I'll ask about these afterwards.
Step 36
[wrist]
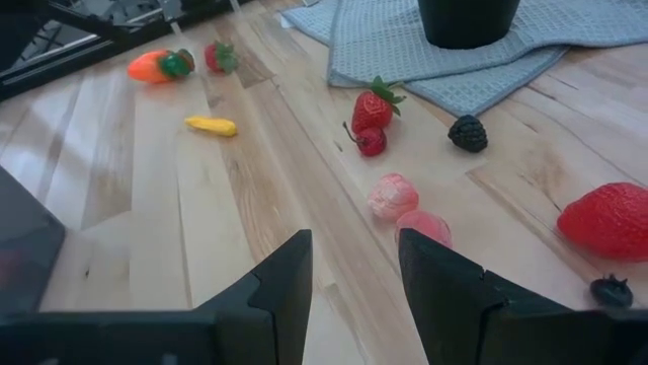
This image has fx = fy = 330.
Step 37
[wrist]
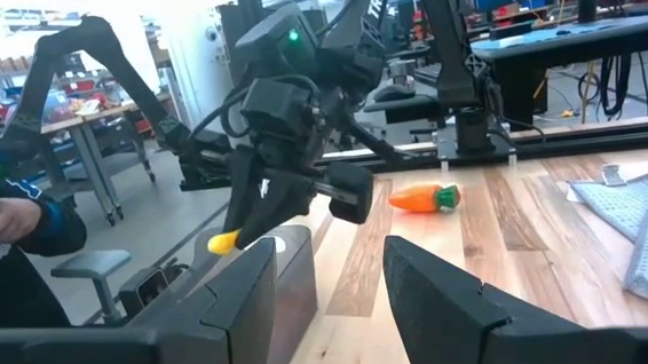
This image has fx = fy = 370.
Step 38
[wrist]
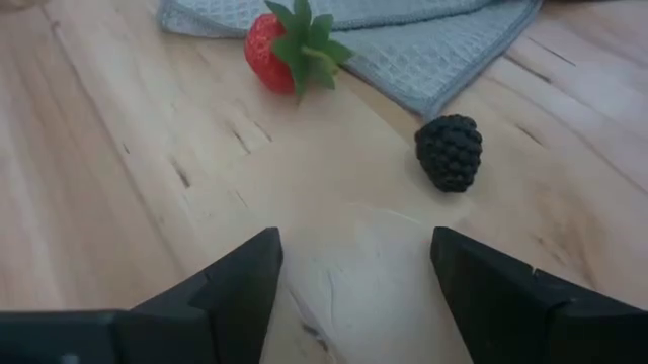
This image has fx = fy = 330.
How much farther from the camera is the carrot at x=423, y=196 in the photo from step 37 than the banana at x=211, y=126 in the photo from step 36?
18.9 cm

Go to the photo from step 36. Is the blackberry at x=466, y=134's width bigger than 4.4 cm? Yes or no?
no

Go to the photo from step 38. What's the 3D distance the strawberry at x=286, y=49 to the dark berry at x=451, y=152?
approximately 7.2 cm

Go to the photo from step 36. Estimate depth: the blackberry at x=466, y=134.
approximately 22.8 cm

